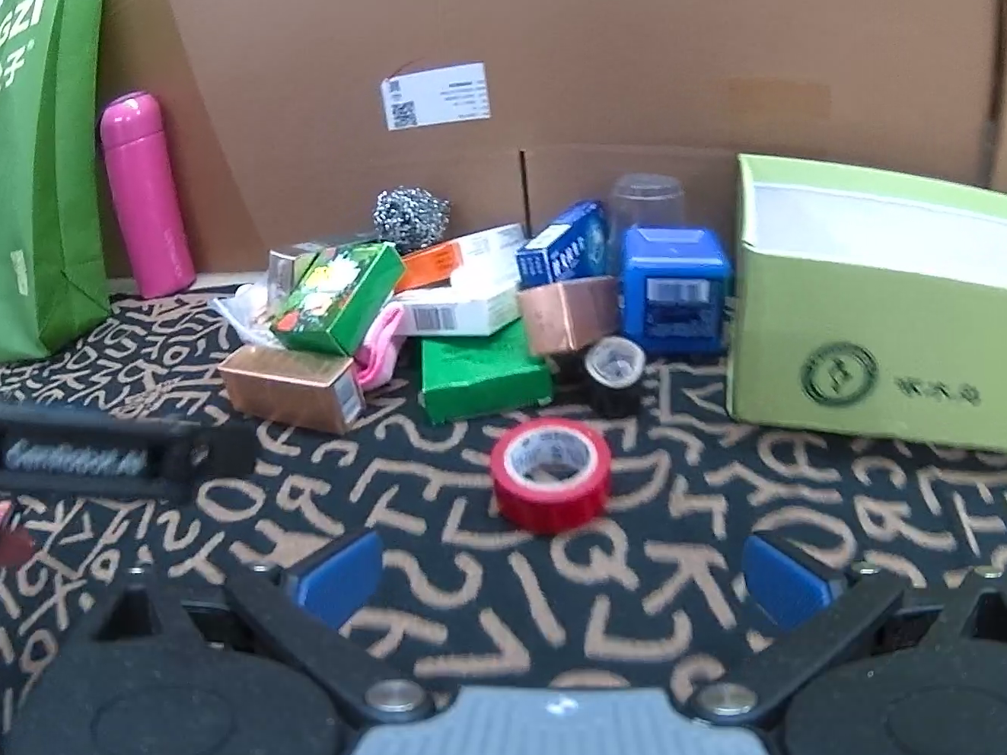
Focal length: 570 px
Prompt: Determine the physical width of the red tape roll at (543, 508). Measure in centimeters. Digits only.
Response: 4.3

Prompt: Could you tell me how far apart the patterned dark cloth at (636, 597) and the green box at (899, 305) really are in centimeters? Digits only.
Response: 15.4

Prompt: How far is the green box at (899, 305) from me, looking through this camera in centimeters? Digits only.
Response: 19.9

